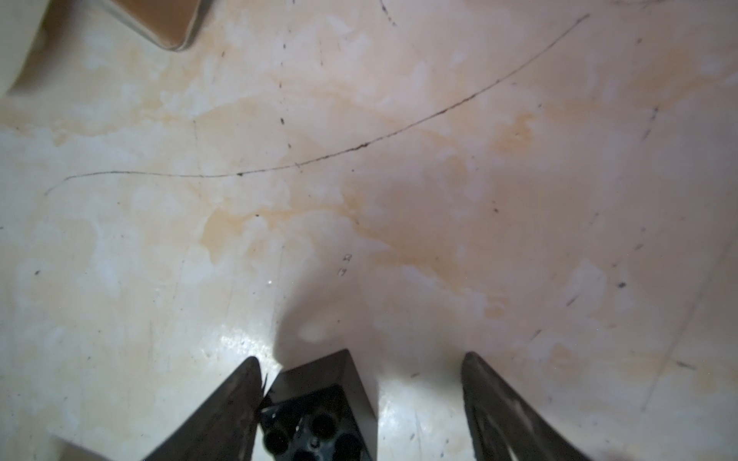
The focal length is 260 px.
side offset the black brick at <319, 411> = Left by 1.3 cm
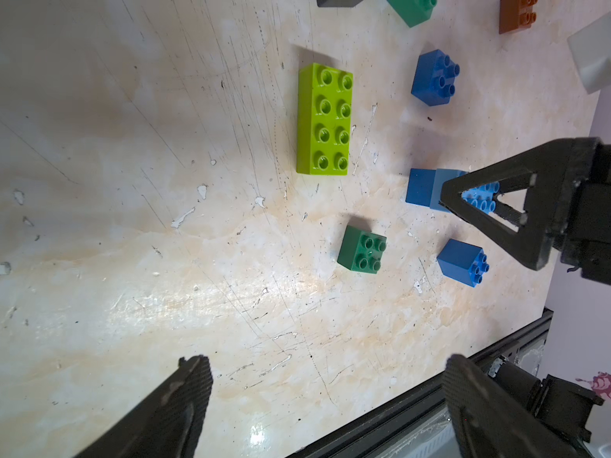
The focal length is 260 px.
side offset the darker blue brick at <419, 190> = Right by 8.9 cm
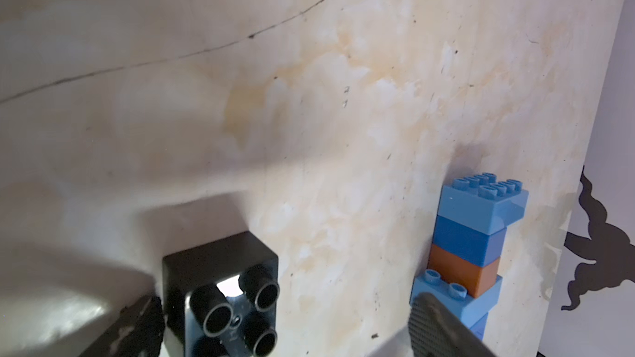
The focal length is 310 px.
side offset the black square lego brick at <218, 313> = Left by 1.8 cm
